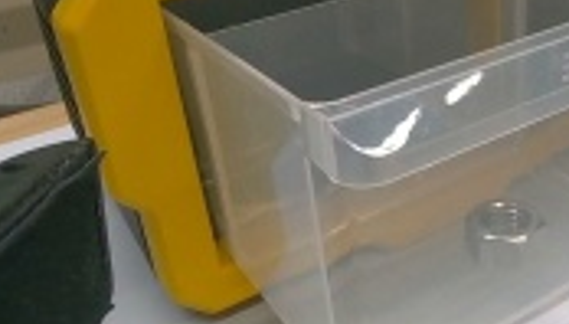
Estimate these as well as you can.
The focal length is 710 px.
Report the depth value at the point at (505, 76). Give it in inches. about 5.3 inches
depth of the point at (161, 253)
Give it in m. about 0.217 meters
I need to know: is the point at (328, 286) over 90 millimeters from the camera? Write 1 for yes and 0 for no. 1
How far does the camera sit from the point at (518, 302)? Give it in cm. about 19.1 centimeters
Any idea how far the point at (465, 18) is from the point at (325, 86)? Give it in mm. about 57 millimeters
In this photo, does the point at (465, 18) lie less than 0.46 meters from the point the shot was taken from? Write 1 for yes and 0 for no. 1
